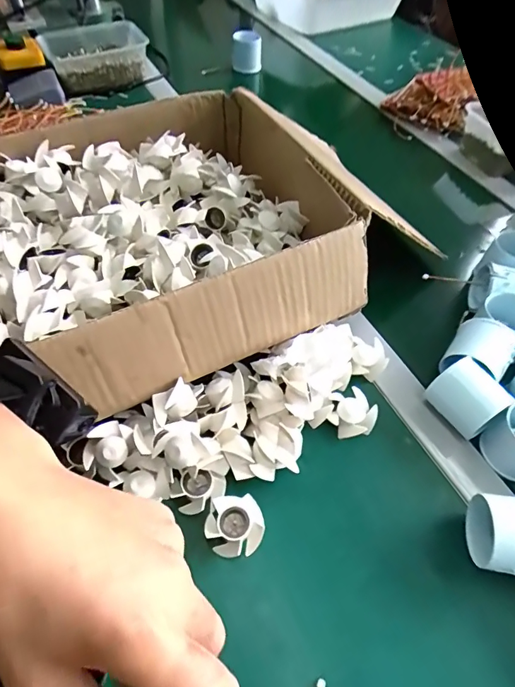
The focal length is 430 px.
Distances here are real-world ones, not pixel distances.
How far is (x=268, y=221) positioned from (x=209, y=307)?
0.16 metres

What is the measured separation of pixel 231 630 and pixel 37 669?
0.16 metres

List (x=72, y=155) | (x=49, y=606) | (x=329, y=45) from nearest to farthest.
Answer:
1. (x=49, y=606)
2. (x=72, y=155)
3. (x=329, y=45)

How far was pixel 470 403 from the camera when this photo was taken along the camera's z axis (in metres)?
0.36

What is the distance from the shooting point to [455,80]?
2.405 feet

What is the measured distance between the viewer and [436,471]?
380 mm

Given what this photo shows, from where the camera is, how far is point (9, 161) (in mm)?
435

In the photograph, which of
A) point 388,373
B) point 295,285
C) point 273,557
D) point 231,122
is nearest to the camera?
point 273,557

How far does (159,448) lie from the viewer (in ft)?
1.09

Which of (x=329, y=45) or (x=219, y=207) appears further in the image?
(x=329, y=45)

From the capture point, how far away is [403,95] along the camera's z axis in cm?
74.3

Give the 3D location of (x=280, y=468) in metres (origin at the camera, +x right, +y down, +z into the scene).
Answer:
(0.019, 0.104, 0.356)

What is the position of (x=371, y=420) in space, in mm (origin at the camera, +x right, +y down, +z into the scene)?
(101, 68, 377)

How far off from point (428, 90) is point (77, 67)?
0.60m

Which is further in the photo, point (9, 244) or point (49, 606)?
point (9, 244)

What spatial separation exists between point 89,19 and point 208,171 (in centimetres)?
62.7

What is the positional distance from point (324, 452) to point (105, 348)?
7.93 inches

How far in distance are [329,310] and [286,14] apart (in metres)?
1.03

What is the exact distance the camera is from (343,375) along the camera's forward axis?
1.295 feet

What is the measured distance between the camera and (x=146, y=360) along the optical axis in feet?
1.05

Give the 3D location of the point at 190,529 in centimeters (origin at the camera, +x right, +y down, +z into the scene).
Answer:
(-5.1, 14.2, 32.6)

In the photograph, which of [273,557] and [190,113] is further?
[190,113]

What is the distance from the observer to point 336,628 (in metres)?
0.29
